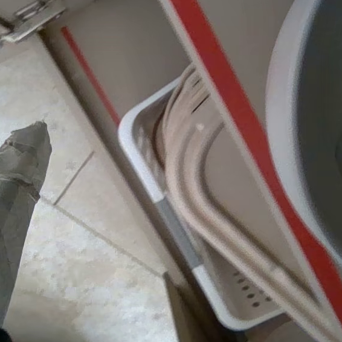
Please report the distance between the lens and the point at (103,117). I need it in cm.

Approximately 56.1 cm.

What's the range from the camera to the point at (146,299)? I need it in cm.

Close to 70.3 cm.

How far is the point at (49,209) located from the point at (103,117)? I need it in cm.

I get 19.9 cm.

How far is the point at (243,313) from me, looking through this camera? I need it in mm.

Estimated at 423 mm.

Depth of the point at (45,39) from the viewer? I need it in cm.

Maybe 50.6 cm.

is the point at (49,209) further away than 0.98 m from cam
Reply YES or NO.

NO

